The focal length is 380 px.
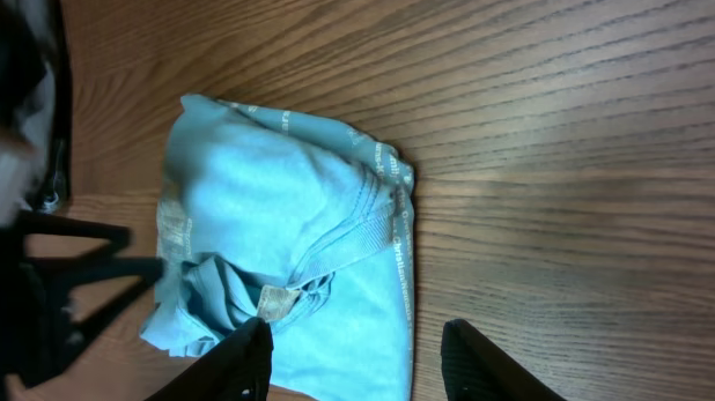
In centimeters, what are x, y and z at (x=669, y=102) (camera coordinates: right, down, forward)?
(14.4, -4.6, 17.3)

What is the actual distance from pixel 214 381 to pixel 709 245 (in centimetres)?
22.0

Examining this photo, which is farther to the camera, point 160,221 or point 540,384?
point 160,221

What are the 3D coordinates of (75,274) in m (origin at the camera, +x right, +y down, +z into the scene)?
(-0.146, 0.038, 0.191)

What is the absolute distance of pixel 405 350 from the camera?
249 mm

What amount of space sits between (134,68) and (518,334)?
400 millimetres

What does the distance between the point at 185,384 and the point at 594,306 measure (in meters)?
0.213

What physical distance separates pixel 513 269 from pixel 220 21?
0.283 metres

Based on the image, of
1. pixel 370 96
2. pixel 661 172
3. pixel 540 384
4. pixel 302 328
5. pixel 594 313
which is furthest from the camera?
pixel 302 328

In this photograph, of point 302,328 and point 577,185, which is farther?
point 302,328

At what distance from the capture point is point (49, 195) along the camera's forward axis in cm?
44.5

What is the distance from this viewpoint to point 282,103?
0.281m

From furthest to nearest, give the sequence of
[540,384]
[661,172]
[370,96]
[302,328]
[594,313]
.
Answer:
1. [302,328]
2. [370,96]
3. [594,313]
4. [661,172]
5. [540,384]

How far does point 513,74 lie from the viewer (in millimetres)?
202

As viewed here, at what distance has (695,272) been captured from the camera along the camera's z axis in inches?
7.02

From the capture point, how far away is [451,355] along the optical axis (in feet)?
0.284

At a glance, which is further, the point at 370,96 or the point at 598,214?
the point at 370,96

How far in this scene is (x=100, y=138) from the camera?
1.347 ft

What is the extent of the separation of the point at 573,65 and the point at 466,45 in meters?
0.056

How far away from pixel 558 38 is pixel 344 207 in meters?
0.148

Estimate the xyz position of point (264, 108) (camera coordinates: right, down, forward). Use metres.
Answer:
(-0.071, -0.071, 0.286)

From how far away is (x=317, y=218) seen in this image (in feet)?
0.812

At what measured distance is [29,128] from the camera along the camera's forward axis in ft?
1.331
